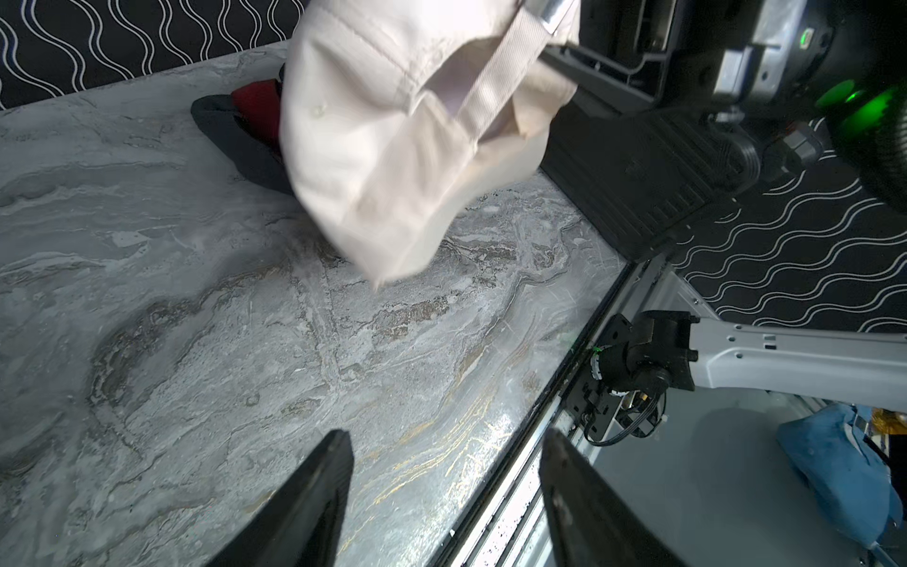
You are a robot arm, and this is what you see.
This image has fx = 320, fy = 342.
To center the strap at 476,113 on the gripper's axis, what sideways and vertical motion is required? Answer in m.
0.014 meters to the right, 0.082 meters up
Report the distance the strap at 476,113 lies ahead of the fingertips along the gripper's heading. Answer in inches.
4.1 inches
